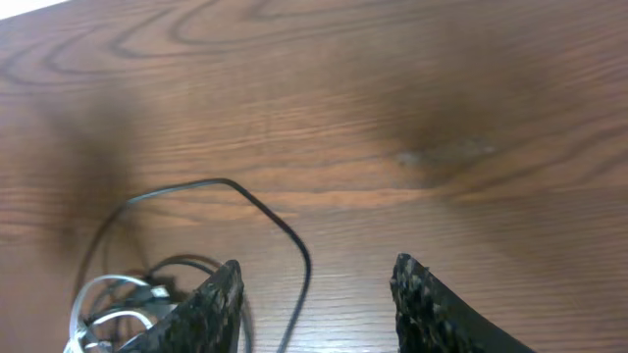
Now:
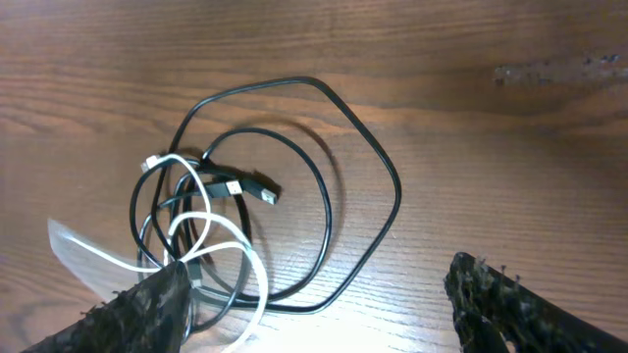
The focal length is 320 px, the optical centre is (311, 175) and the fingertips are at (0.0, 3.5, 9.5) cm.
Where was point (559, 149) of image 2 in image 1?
[454, 213]
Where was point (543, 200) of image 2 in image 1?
[449, 257]
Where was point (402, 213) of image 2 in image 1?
[340, 282]
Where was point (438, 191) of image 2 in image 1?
[367, 260]
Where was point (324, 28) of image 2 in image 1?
[261, 131]
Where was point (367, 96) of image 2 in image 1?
[301, 184]
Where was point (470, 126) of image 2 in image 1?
[384, 202]
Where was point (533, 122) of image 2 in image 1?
[431, 193]
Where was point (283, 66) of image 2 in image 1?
[230, 164]
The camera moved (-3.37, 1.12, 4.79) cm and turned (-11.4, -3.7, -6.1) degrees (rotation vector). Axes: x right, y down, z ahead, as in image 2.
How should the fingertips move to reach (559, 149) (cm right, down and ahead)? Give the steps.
Match in image 1: (454, 213)
Lens distortion: small
Without the rotation = (454, 213) rotated by (11.4, 3.7, 6.1) degrees = (477, 166)
Disparity in x = 477 - 559 = -82 px
Pixels from centre = 477 - 311 = 166 px
Depth = (focal length · move right - pixels from centre · move ahead) / disparity = (320 · (-3.37) - 166 · 4.79) / (-82) = (-1078.4 - 795.14) / (-82) = -1873.54 / (-82) = 22.8 cm
Right of the camera ≈ 18.0 cm
Down from the camera ≈ -1.9 cm
Offset = (right, down, depth) - fingertips = (18.0, -1.9, 22.8) - (0.0, 3.5, 9.5) = (18.0, -5.4, 13.3) cm
Would closing now pinch that exact spot? no
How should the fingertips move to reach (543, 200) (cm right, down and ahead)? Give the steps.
Match in image 1: (449, 257)
Lens distortion: small
Without the rotation = (449, 257) rotated by (11.4, 3.7, 6.1) degrees = (463, 208)
Disparity in x = 463 - 543 = -80 px
Pixels from centre = 463 - 311 = 152 px
Depth = (focal length · move right - pixels from centre · move ahead) / disparity = (320 · (-3.37) - 152 · 4.79) / (-80) = (-1078.4 - 728.08) / (-80) = -1806.48 / (-80) = 22.6 cm
Right of the camera ≈ 16.6 cm
Down from the camera ≈ 1.8 cm
Offset = (right, down, depth) - fingertips = (16.6, 1.8, 22.6) - (0.0, 3.5, 9.5) = (16.6, -1.7, 13.1) cm
Would closing now pinch that exact spot? no
